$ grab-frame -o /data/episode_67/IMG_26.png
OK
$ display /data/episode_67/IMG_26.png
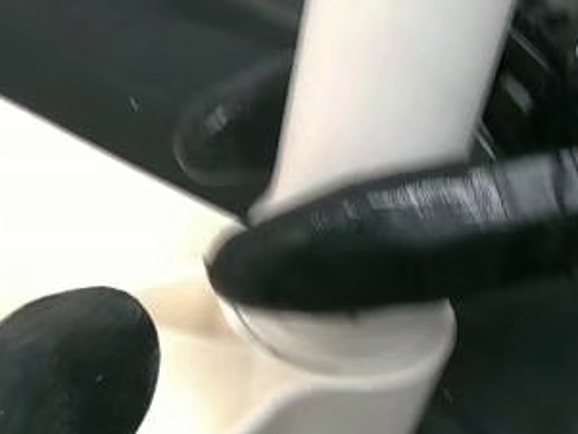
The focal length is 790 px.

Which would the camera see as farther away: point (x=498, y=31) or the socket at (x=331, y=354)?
The socket at (x=331, y=354).
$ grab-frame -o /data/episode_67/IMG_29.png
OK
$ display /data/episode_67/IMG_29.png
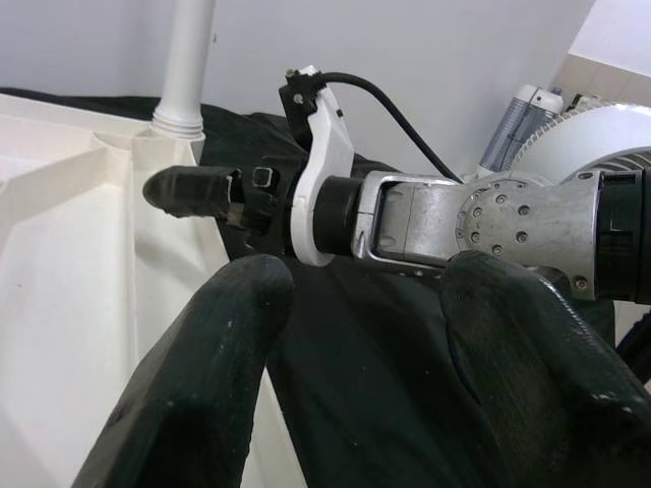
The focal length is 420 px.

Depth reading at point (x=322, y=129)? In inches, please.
8.9 inches.
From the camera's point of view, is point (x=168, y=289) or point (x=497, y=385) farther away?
Point (x=168, y=289).
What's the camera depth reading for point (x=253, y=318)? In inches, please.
2.9 inches.
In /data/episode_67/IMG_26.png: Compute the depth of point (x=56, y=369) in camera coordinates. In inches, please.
2.9 inches.
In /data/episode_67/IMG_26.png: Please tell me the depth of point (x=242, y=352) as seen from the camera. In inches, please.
7.4 inches.
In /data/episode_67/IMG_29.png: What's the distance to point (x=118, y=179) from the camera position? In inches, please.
13.2 inches.
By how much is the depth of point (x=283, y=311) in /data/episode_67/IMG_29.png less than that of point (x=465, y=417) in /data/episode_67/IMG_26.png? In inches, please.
5.3 inches.
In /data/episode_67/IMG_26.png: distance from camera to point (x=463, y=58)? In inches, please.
5.8 inches.
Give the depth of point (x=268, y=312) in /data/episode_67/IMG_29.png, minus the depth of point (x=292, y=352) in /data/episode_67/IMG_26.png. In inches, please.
-3.8 inches.
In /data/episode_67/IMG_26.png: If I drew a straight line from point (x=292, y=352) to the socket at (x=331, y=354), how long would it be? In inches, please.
0.3 inches.
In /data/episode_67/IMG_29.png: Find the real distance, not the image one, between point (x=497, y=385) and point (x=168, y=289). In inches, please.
8.9 inches.
